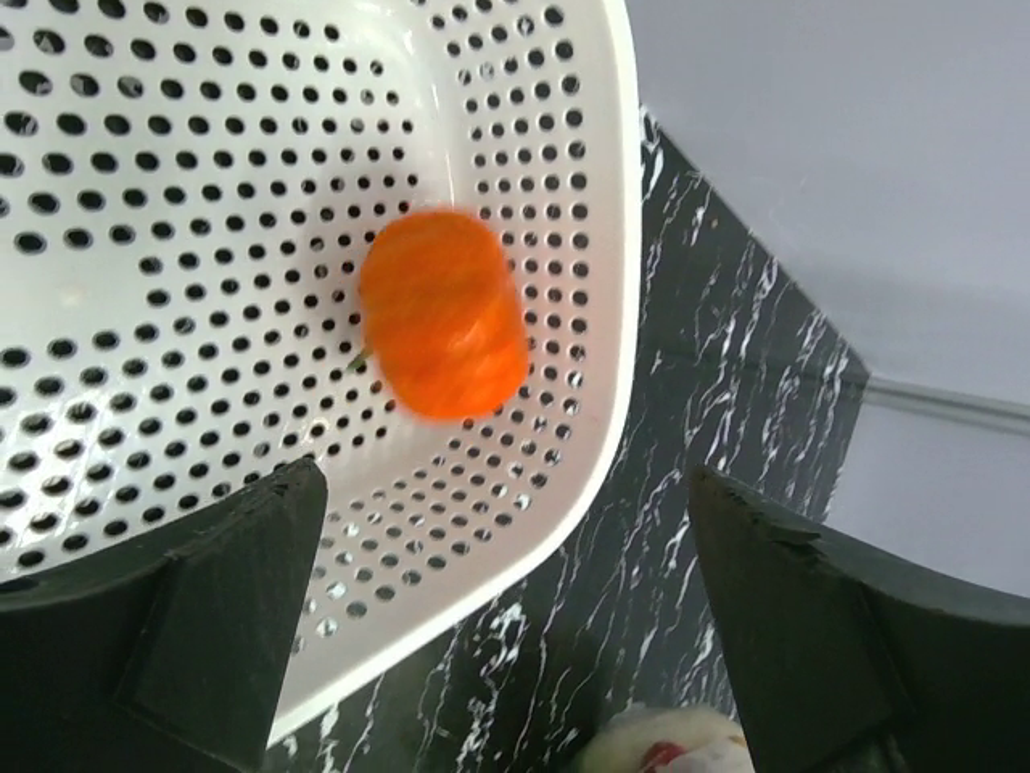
<question>Would you mind estimating how wide the orange round fruit is in mm? Digits only.</question>
<answer>58</answer>
<question>What's the camera's distance to the orange round fruit in mm? Digits only.</question>
<answer>210</answer>
